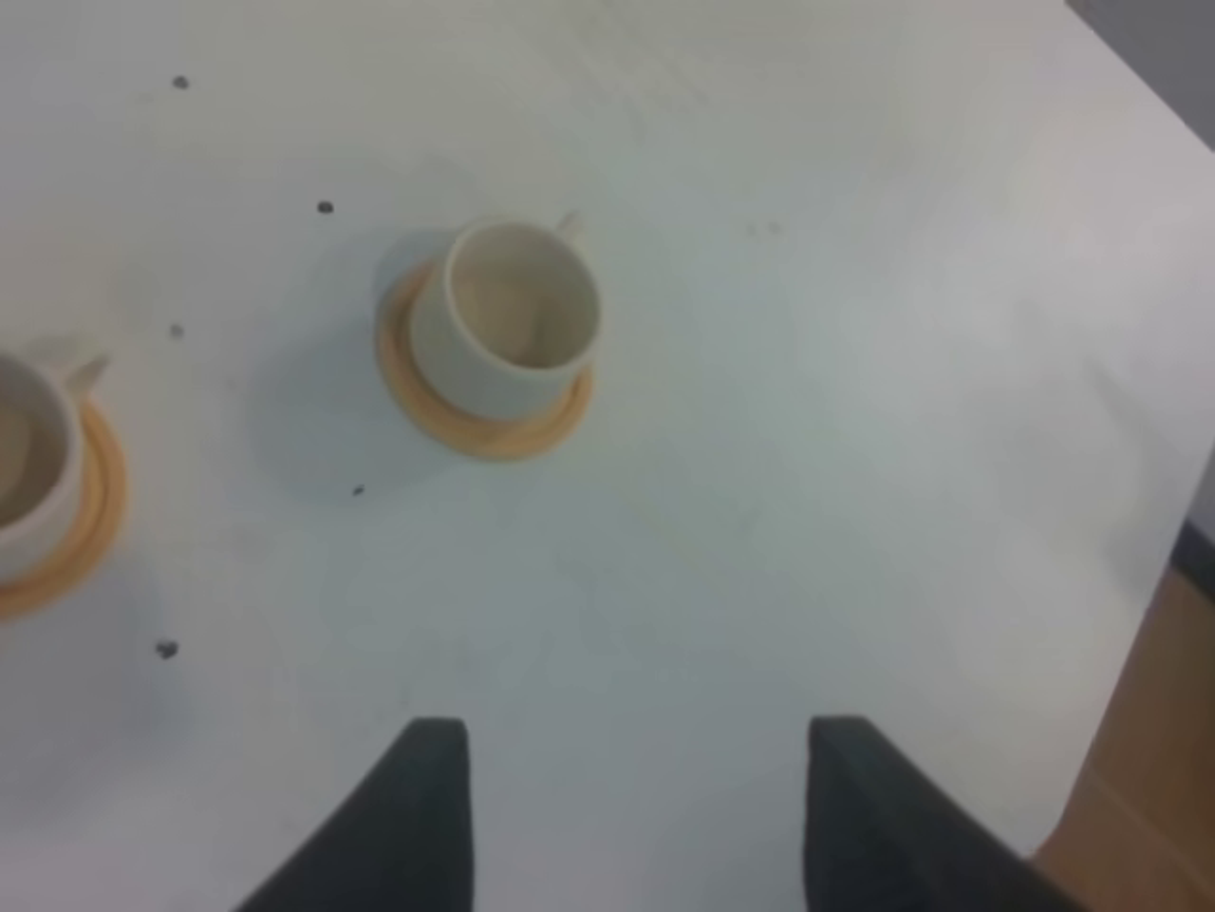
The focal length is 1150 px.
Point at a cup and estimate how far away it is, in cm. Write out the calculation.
Location: (504, 322)
Edges: (502, 219), (507, 420)
Apparent span = √((507 − 502)² + (420 − 219)²) = 201 px
True span ≈ 6.5 cm
Depth = focal length × true span ÷ apparent span = 1150 × 6.5 ÷ 201 = 37.2 cm
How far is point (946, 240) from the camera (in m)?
0.531
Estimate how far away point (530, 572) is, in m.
0.379
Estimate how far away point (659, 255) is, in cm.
45.4
